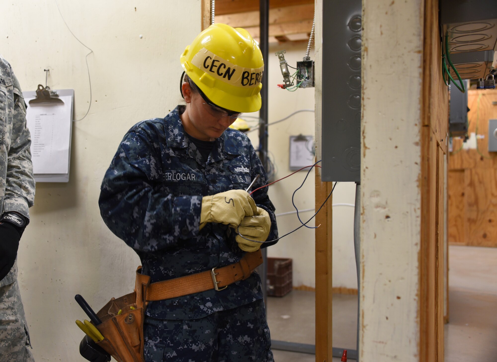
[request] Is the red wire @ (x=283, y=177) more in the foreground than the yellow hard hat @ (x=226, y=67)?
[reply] No.
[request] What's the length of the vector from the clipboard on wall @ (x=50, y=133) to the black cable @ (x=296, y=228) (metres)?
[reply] Approx. 1.03m.
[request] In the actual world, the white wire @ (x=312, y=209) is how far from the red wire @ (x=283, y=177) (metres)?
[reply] Approx. 1.24m.
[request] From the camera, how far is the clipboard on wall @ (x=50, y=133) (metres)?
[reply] Approx. 2.04m.
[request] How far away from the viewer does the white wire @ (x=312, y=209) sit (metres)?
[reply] Approx. 2.94m.
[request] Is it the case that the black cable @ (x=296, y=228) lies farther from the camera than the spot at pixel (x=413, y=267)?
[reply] Yes.
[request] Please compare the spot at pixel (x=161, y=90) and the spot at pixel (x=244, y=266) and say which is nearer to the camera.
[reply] The spot at pixel (x=244, y=266).
